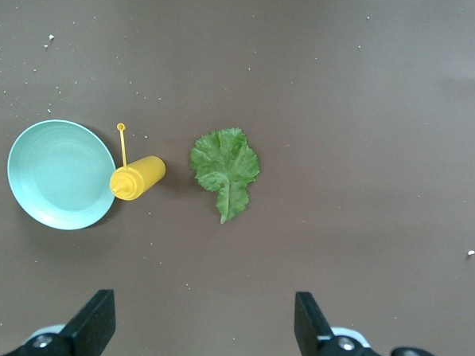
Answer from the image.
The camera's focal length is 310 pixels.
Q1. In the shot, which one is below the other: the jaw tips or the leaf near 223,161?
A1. The jaw tips.

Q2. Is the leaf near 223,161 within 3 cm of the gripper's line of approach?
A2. No.

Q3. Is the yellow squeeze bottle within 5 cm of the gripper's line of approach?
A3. No.

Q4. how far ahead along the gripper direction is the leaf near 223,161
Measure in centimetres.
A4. 38.9 cm.

